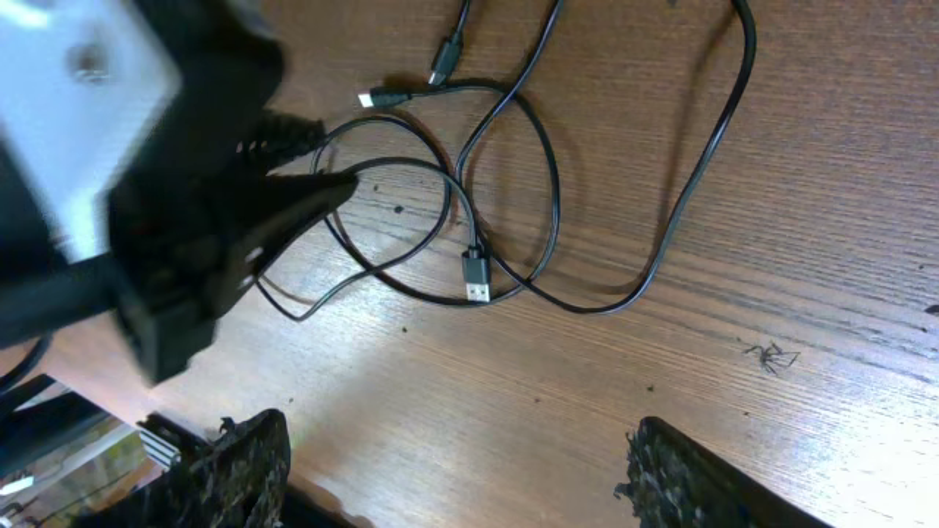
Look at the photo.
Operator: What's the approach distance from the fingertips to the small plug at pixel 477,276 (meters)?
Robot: about 0.164 m
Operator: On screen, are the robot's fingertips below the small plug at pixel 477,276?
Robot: yes
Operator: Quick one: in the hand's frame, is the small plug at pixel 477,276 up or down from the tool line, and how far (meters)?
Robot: down: 0.045 m
